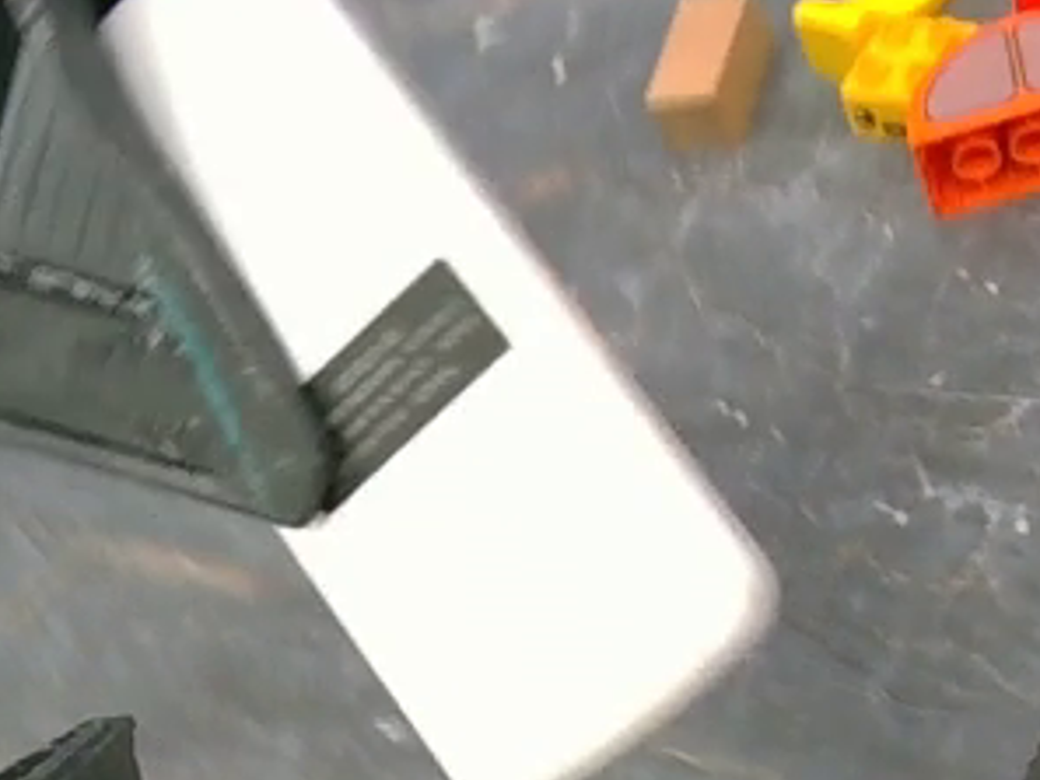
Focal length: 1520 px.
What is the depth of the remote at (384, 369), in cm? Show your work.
Real size ~ 13.0 cm
Endpoints: (116, 13), (654, 729)
Size in pixels = sqrt((654 - 116)**2 + (729 - 13)**2) = 896 px
Distance from the camera = focal length * real size / size in pixels = 1520 * 13.0 / 896 = 22.1 cm
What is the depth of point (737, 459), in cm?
42.4
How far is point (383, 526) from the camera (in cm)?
21.0
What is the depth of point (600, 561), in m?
0.20
